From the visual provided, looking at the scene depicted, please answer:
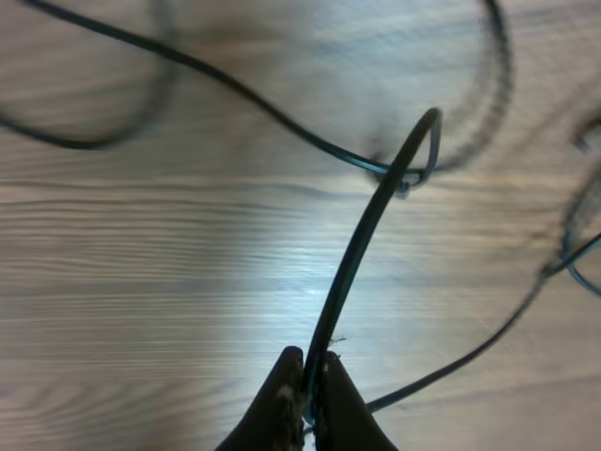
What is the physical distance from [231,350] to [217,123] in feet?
0.541

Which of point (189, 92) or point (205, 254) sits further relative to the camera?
point (205, 254)

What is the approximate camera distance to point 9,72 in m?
0.218

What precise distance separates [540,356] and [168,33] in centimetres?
34.1

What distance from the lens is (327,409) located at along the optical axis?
2.57 inches

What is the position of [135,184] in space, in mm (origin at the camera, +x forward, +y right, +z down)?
(245, -98, -24)

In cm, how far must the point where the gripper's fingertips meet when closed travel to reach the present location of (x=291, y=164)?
16.3

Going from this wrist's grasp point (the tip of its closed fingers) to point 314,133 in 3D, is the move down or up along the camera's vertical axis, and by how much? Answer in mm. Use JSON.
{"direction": "up", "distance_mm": 87}

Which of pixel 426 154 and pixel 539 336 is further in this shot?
pixel 539 336

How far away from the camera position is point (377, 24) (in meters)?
0.210

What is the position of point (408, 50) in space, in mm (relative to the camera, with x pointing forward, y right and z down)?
(216, 58, -94)

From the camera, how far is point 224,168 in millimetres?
242

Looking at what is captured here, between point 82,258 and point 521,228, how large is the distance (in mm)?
287

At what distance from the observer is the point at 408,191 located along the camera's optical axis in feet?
0.819

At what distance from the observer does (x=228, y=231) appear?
0.852 ft

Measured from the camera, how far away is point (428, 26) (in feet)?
0.691

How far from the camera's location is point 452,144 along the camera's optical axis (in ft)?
0.780

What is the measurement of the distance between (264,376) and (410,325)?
0.117 meters

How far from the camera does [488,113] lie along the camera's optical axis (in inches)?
9.07

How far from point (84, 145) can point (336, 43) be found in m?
0.152

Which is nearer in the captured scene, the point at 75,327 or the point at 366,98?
the point at 366,98

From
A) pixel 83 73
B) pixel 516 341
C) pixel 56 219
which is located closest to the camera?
pixel 83 73

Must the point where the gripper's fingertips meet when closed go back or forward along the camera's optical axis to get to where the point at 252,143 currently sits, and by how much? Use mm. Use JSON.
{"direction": "forward", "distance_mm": 141}

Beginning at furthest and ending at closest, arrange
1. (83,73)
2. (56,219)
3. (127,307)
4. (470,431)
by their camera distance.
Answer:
1. (470,431)
2. (127,307)
3. (56,219)
4. (83,73)

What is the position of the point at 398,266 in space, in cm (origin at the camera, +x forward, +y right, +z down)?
(27.3, 6.7, 2.8)

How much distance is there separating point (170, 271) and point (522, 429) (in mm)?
325

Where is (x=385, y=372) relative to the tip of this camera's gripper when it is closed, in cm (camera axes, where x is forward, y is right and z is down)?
(21.8, 6.3, 8.1)
